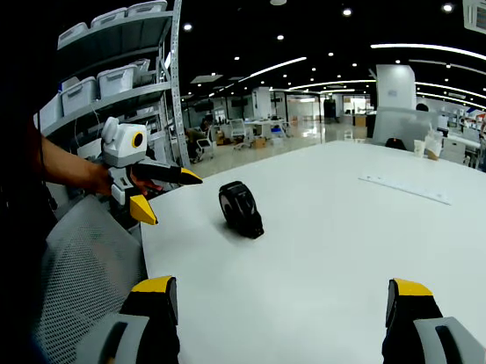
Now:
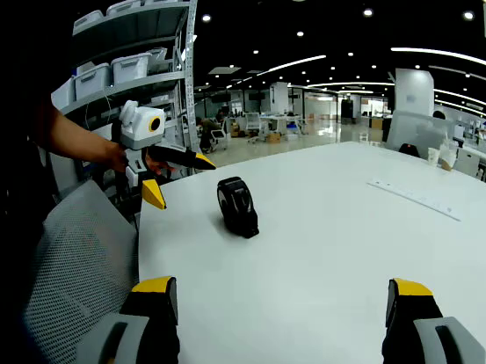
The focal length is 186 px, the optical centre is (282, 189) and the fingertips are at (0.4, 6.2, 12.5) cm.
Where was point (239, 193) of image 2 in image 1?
[243, 196]
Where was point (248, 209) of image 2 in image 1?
[251, 211]
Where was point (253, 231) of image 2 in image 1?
[258, 232]
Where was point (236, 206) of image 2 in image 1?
[241, 208]
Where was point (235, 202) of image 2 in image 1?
[239, 205]
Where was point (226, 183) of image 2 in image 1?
[228, 187]
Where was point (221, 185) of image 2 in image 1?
[224, 190]
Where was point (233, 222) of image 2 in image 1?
[238, 225]
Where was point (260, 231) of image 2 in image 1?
[265, 231]
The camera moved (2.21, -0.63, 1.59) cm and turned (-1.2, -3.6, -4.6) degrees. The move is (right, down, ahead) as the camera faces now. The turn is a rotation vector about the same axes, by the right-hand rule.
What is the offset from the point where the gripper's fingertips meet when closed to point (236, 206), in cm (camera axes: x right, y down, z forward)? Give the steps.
In image 1: (241, 208)
Lens distortion: small
Without the rotation = (241, 208) rotated by (1.2, 3.6, 4.6) degrees = (252, 201)
Parallax in x = 252 - 236 = 16 px
Pixels from centre = 252 - 282 = -30 px
Depth = (focal length * move right - pixels from centre * move ahead) / parallax = (186 * 2.21 - (-30) * 1.59) / 16 = (411.06 - (-47.7)) / 16 = 458.76 / 16 = 28.7 cm
Right of the camera = (x - centre x) * depth / focal length = (236 - 282) * 28.7 / 186 = -7.1 cm
Down from the camera = (y - centre y) * depth / focal length = (206 - 189) * 28.7 / 186 = 2.6 cm
Offset = (right, down, depth) - fingertips = (-7.1, 2.6, 28.7) - (0.4, 6.2, 12.5) = (-7.5, -3.6, 16.2) cm
Is that point where the fingertips would close? no
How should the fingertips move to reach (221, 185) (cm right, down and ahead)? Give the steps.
In image 1: (224, 190)
Lens distortion: small
Without the rotation = (224, 190) rotated by (1.2, 3.6, 4.6) degrees = (237, 182)
Parallax in x = 237 - 221 = 16 px
Pixels from centre = 237 - 282 = -45 px
Depth = (focal length * move right - pixels from centre * move ahead) / parallax = (186 * 2.21 - (-45) * 1.59) / 16 = (411.06 - (-71.55)) / 16 = 482.61 / 16 = 30.2 cm
Right of the camera ~ -10.2 cm
Down from the camera ~ -0.6 cm
Offset = (right, down, depth) - fingertips = (-10.2, -0.6, 30.2) - (0.4, 6.2, 12.5) = (-10.6, -6.8, 17.7) cm
Is that point where the fingertips would close? no
